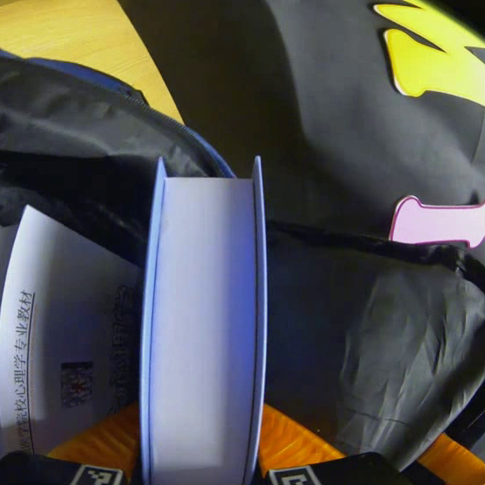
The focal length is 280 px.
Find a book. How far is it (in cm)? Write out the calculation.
Pixel: (206, 255)
Endpoints: (142, 350), (264, 355)
Size in pixels = √((264 − 142)² + (355 − 350)²) = 122 px
Physical size ≈ 4.3 cm
Distance from the camera = focal length × physical size ÷ size in pixels = 280 × 4.3 ÷ 122 = 9.9 cm
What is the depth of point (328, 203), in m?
0.46
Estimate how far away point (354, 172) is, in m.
0.38
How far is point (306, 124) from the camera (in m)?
0.32
